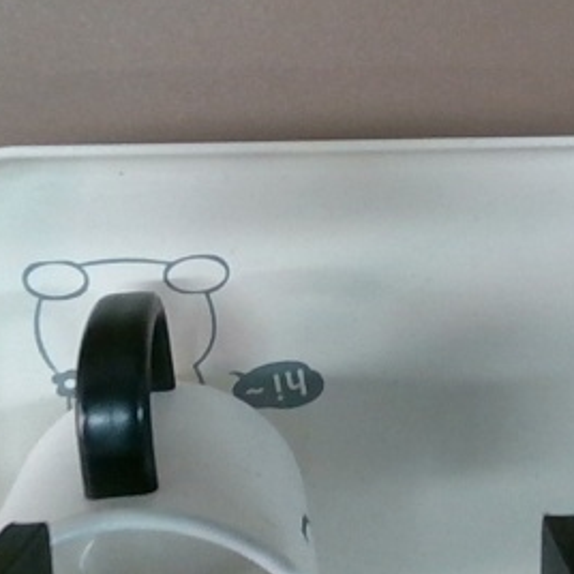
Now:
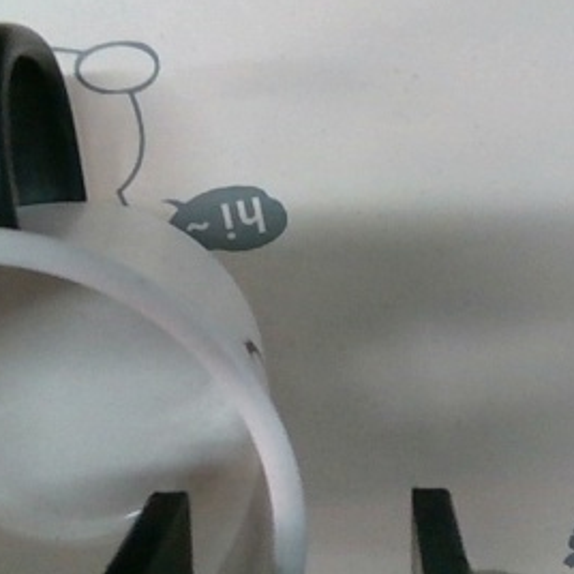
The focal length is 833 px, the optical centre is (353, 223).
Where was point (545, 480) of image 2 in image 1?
out of view
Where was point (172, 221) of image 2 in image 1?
[234, 390]
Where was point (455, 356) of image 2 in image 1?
[448, 485]
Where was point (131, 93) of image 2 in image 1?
[207, 293]
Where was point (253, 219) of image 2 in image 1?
[297, 385]
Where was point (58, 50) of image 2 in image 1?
[152, 264]
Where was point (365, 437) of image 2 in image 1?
[376, 543]
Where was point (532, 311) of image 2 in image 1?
[509, 452]
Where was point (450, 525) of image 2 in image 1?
on the gripper
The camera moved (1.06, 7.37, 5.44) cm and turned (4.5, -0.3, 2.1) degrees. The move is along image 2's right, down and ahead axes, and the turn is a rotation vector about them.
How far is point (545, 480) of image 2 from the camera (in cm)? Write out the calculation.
Same point in image 1: out of view, so can't triangulate
Estimated depth ~ 22.4 cm
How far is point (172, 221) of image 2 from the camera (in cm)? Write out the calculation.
Same point in image 1: (234, 390)
Lens distortion: small
Without the rotation = (234, 390) rotated by (-4.5, 0.3, -2.1) degrees = (244, 463)
Shift in y = 463 - 221 = 242 px
Pixels from centre = 463 - 223 = 240 px
Depth = (focal length * move down - pixels from centre * move ahead) / shift = (833 * 7.37 - 240 * 5.44) / 242 = (6139.21 - 1305.6) / 242 = 4833.61 / 242 = 20.0 cm
